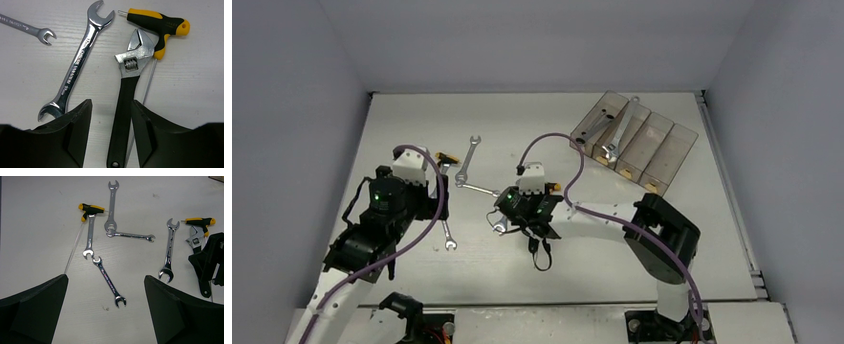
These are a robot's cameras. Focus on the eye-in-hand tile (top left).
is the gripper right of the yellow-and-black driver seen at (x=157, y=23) No
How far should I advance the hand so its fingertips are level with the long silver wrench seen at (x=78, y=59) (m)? 0.06 meters
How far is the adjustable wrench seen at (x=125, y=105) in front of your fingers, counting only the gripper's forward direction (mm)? 13 millimeters
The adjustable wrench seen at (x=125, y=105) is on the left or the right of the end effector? Right
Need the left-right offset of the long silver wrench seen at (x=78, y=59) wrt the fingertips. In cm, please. Left by 4 centimeters
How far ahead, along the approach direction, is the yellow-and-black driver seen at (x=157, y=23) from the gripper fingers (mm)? 80 millimeters
